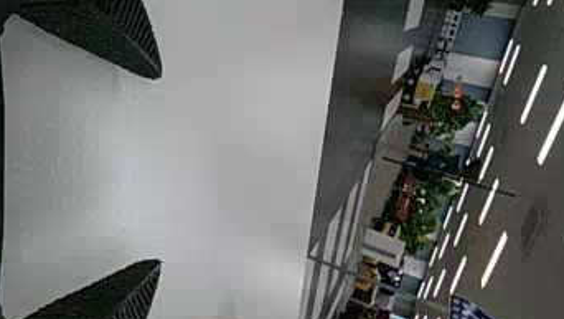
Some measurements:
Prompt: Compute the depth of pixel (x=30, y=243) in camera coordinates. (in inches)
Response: About 6.4 in.

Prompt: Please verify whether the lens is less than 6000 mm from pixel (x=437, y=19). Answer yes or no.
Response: No.

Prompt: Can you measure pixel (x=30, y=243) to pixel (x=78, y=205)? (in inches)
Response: About 1.0 in.

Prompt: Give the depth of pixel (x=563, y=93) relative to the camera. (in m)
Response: About 5.340 m.

